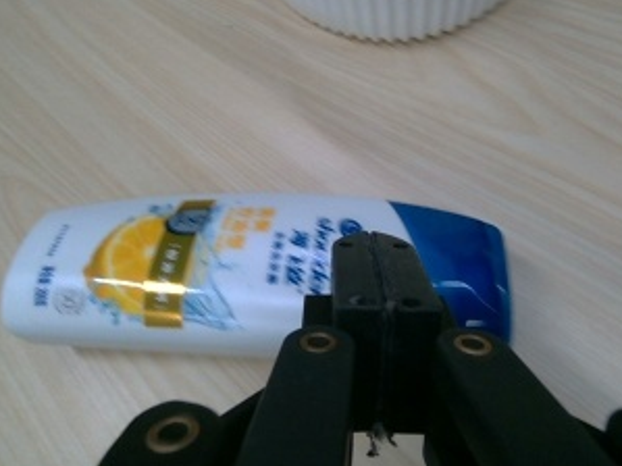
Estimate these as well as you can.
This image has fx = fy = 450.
Say the depth of pixel (525, 169). (in centimeters) Digits only.
=> 17.8
how far between pixel (100, 452) and pixel (446, 429)
(in centimeters) Digits only.
=> 14.1
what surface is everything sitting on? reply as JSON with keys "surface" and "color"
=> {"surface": "wood-grain tabletop", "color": "light beige"}
Calculate the distance from the shampoo bottle @ (238, 271) to pixel (246, 152). (in centimeters) Digits only.
=> 8.5
Which of the shampoo bottle @ (238, 271) or pixel (100, 452) is the shorter distance from the camera?
=> shampoo bottle @ (238, 271)
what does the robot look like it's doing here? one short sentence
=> The gripper seems to be lining up over a shampoo bottle, probably to pick it up.
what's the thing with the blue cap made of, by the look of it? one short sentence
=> It looks like it's made of smooth, glossy plastic.
